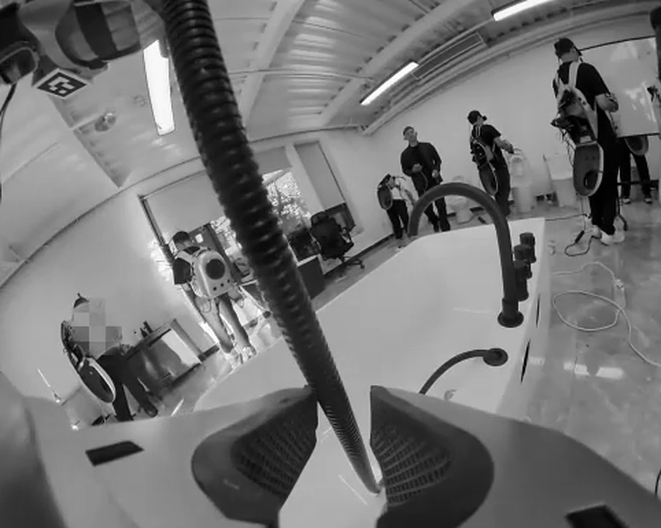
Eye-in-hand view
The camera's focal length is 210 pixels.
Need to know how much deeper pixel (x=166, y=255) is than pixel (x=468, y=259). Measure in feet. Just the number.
5.2
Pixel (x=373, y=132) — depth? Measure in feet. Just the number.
14.7
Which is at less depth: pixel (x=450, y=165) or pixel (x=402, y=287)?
pixel (x=402, y=287)
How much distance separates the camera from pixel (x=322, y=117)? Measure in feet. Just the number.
11.8
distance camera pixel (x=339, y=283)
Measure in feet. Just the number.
10.6
